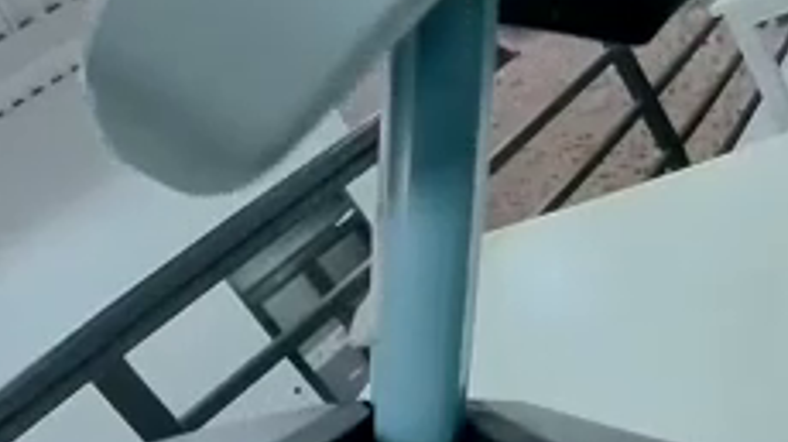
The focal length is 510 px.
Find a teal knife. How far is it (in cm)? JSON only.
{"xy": [436, 217], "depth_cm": 7.2}
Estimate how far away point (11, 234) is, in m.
4.485
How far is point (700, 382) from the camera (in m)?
0.317
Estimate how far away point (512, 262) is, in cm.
68.8
